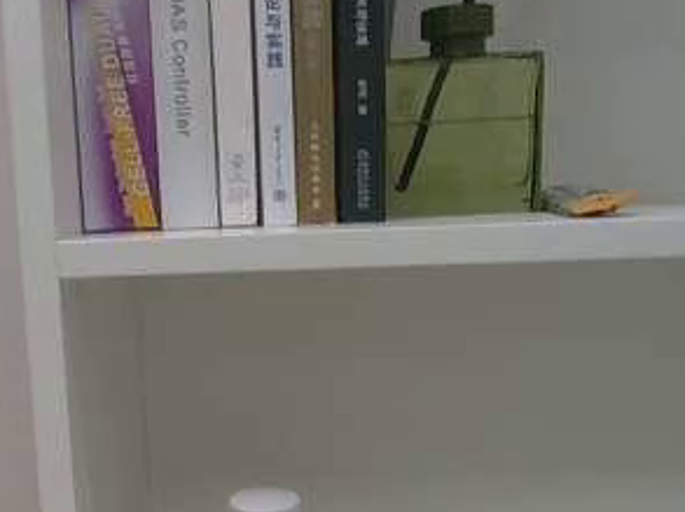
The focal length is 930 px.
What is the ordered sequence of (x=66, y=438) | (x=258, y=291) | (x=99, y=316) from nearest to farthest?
1. (x=66, y=438)
2. (x=99, y=316)
3. (x=258, y=291)

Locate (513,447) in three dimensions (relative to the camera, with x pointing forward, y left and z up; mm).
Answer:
(698, -124, -143)

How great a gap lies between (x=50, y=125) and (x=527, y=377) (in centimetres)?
40.9

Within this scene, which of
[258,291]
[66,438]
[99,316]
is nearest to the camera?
[66,438]

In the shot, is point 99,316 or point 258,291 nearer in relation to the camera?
point 99,316

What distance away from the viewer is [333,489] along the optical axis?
0.692m

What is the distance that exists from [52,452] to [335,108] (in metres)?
0.225

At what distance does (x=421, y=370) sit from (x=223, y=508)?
0.182 meters

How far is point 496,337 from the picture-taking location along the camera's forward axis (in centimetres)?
69.1

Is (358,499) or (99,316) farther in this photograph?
(358,499)

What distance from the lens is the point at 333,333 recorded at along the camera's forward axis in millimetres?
683

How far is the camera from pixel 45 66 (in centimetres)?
42.5

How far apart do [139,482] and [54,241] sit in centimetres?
27.0

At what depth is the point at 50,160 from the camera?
1.399 ft

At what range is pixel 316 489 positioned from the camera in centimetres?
69.1

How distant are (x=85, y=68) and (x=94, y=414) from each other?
18.7 centimetres

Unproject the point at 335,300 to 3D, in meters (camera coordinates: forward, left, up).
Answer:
(0.681, 0.006, -0.033)

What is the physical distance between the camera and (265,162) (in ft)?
1.589

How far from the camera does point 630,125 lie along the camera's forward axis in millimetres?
685

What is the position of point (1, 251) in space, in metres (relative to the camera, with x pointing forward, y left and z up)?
(0.669, 0.257, 0.005)

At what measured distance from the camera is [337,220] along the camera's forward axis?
49.0cm

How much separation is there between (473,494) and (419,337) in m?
0.127

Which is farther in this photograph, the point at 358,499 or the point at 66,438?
the point at 358,499
